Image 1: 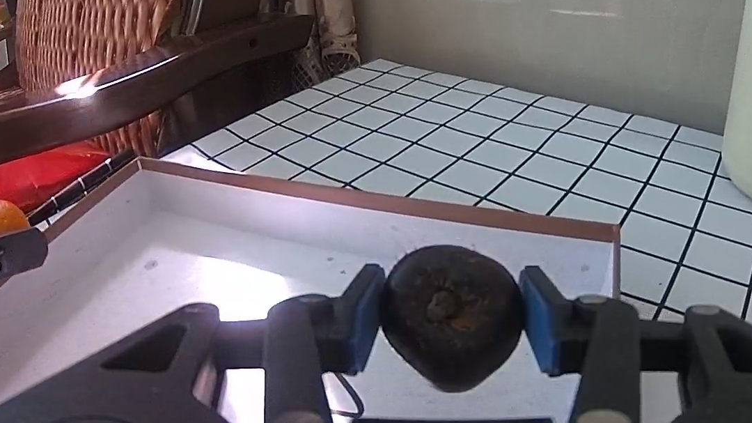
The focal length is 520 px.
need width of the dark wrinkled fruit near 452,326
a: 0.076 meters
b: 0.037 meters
b
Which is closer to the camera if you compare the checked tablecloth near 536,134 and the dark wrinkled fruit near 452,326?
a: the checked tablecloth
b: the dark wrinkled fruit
b
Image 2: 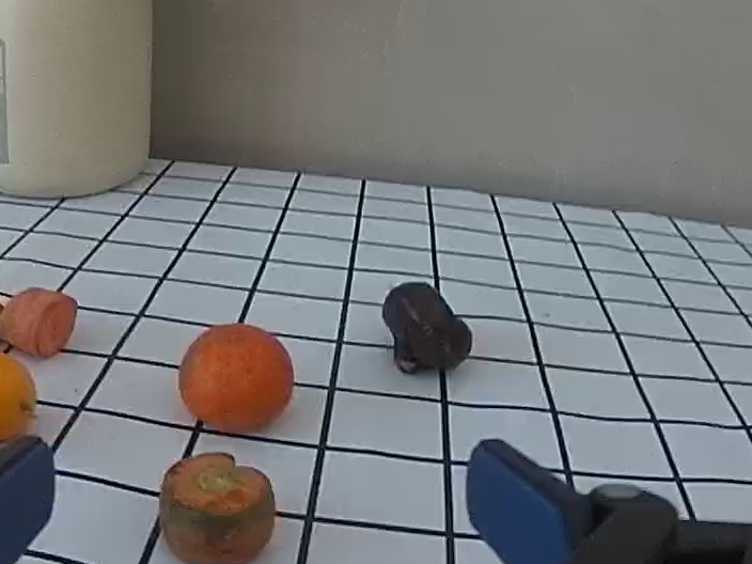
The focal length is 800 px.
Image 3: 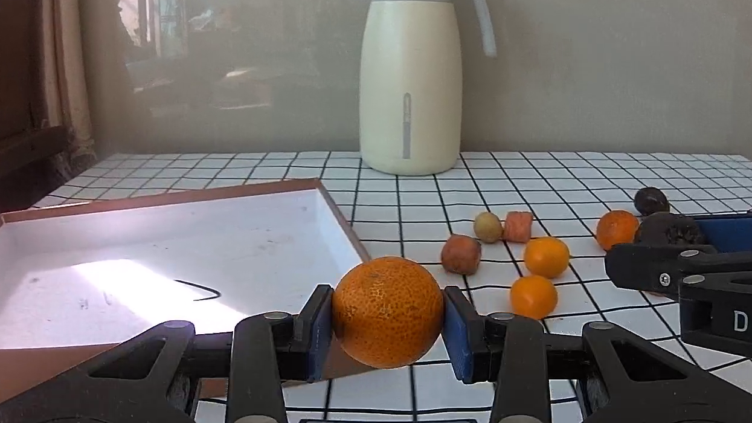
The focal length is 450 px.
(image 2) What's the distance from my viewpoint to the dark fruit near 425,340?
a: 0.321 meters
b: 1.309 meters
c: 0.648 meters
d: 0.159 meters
a
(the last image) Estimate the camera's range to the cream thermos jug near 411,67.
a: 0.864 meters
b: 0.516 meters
b
